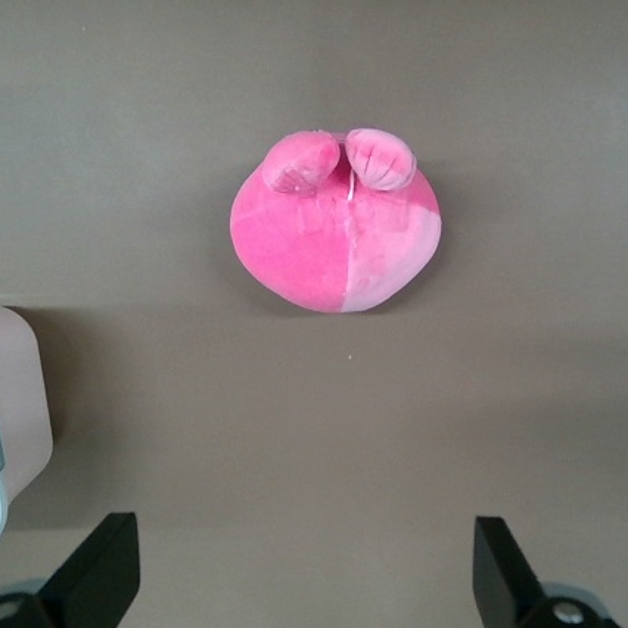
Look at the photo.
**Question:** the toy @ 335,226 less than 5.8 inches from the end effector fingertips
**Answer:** no

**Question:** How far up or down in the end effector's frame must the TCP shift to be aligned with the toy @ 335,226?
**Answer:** up by 4.0 inches

